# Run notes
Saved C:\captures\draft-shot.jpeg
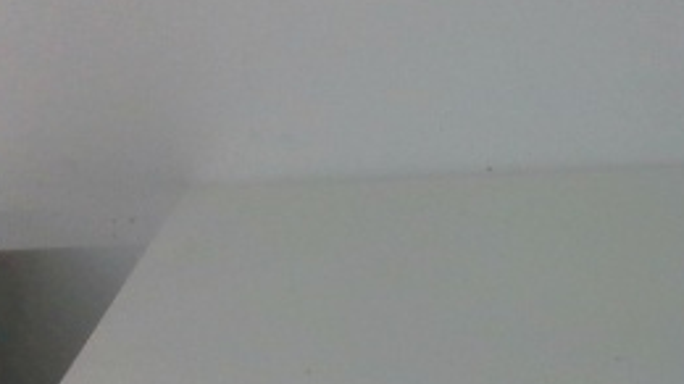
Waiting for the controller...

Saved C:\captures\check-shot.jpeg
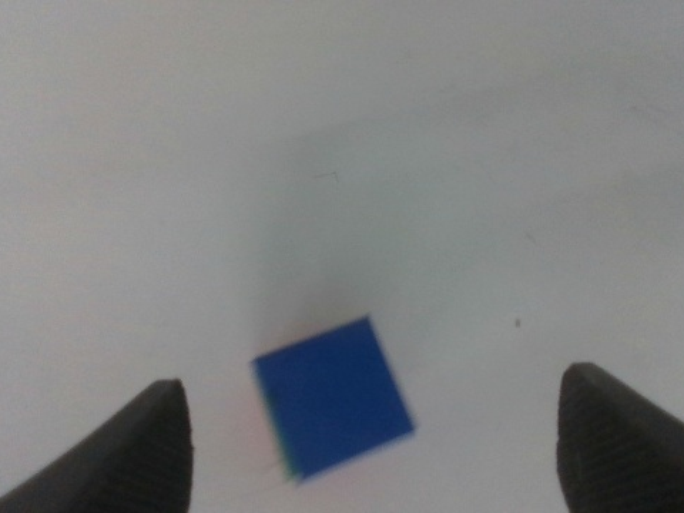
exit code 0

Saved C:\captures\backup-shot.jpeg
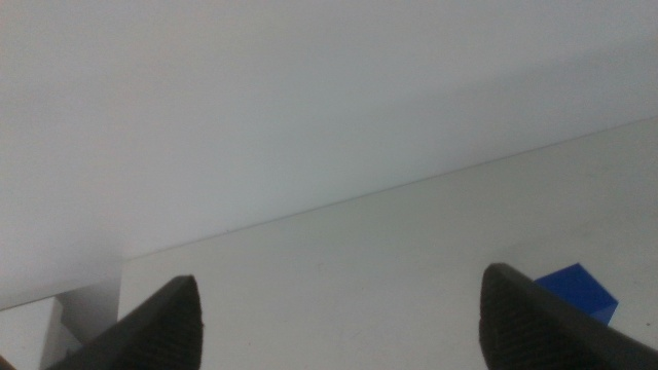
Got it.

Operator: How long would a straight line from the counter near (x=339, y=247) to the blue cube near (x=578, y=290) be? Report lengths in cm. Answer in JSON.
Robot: {"value_cm": 33.9}
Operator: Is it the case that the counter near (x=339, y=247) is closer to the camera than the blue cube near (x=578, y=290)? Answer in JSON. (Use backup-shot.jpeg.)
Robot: {"value": false}
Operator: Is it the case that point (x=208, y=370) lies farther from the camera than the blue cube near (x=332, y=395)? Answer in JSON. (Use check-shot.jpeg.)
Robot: {"value": true}
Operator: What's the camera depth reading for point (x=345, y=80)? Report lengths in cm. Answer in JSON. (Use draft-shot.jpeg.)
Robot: {"value_cm": 64.3}
